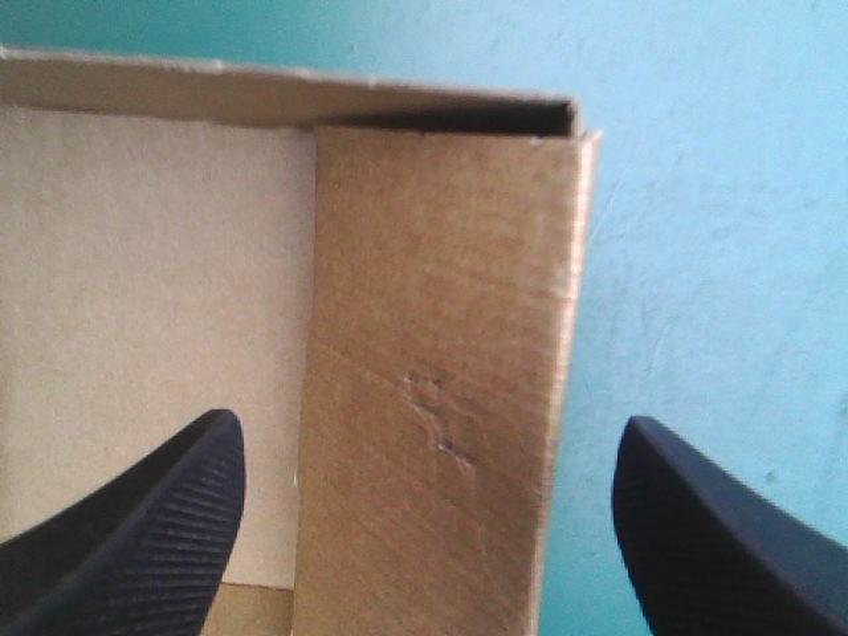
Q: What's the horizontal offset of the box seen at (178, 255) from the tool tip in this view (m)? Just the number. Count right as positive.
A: -0.096
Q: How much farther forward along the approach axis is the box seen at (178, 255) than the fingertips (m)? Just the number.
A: 0.139
